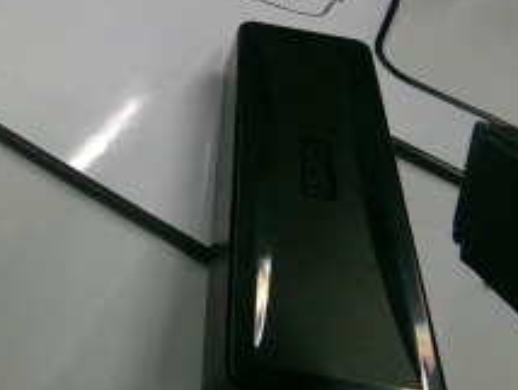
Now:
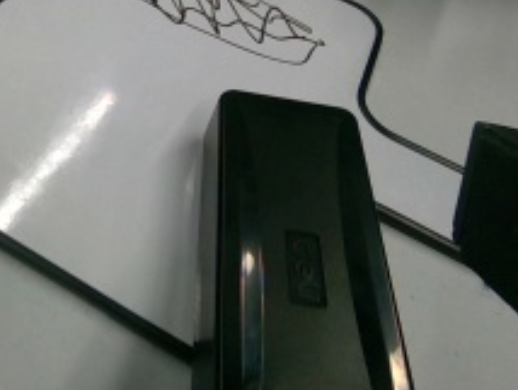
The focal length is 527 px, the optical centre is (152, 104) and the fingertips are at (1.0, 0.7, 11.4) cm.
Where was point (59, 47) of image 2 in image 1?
out of view
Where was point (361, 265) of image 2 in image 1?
[372, 168]
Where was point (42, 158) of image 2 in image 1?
[72, 86]
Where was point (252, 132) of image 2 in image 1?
[269, 54]
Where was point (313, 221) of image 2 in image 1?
[326, 131]
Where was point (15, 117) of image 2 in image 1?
[48, 52]
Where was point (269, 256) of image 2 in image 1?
[283, 159]
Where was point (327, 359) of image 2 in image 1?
[338, 243]
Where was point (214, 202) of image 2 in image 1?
[231, 116]
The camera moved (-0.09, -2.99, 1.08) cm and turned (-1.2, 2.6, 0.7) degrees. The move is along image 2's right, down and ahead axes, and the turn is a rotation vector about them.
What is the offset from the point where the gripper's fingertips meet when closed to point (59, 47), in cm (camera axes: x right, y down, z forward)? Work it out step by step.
Match in image 1: out of view, so can't triangulate
Estimated depth ≈ 22.6 cm
Right of the camera = (x - centre x) · depth / focal length = (59 - 152) · 22.6 / 527 = -4.0 cm
Down from the camera = (y - centre y) · depth / focal length = (47 - 104) · 22.6 / 527 = -2.4 cm
From the fingertips = (right, down, depth) - fingertips = (-4.0, -2.4, 22.6) - (1.0, 0.7, 11.4) = (-5.0, -3.1, 11.2) cm
Would closing now pinch that exact spot? no
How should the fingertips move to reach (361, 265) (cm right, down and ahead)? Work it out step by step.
Match in image 1: (372, 168)
Lens distortion: small
Without the rotation = (372, 168) rotated by (1.2, -2.6, -0.7) degrees = (345, 153)
Disparity in y = 153 - 265 = -112 px
Pixels from centre = 153 - 104 = 49 px
Depth = (focal length · move down - pixels from centre · move ahead) / disparity = (527 · (-2.99) - 49 · 1.08) / (-112) = (-1575.73 - 52.92) / (-112) = -1628.65 / (-112) = 14.5 cm
Right of the camera = (x - centre x) · depth / focal length = (361 - 152) · 14.5 / 527 = 5.8 cm
Down from the camera = (y - centre y) · depth / focal length = (265 - 104) · 14.5 / 527 = 4.4 cm
From the fingertips = (right, down, depth) - fingertips = (5.8, 4.4, 14.5) - (1.0, 0.7, 11.4) = (4.8, 3.7, 3.1) cm
Would closing now pinch that exact spot? no
